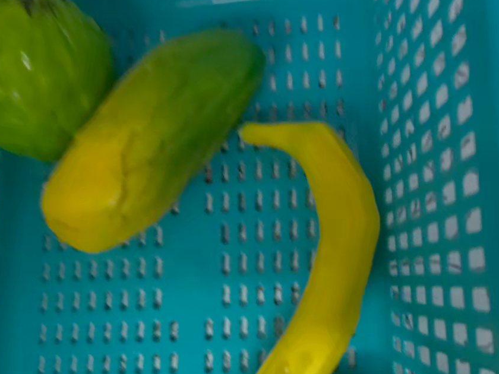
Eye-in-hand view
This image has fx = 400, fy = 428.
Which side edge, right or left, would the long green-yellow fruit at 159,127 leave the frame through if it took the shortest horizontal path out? left
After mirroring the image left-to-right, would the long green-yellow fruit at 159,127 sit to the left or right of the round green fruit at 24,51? left
